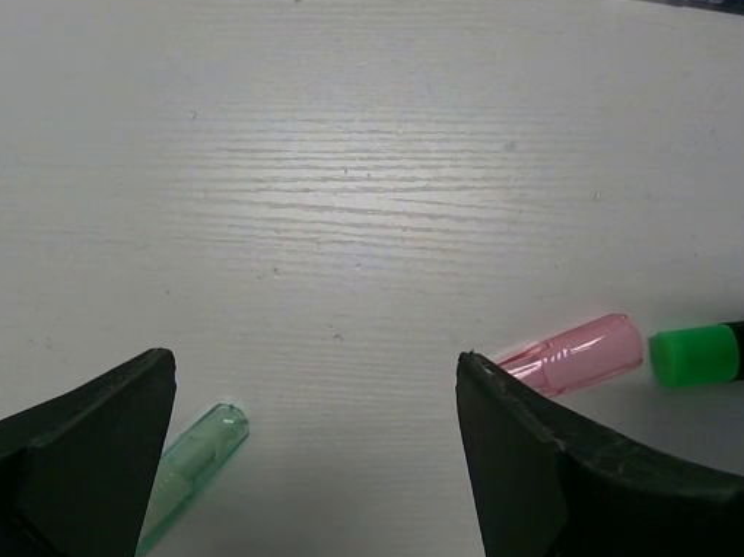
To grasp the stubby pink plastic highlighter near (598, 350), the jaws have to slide right.
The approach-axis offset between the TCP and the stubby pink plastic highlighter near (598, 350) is 67 millimeters.
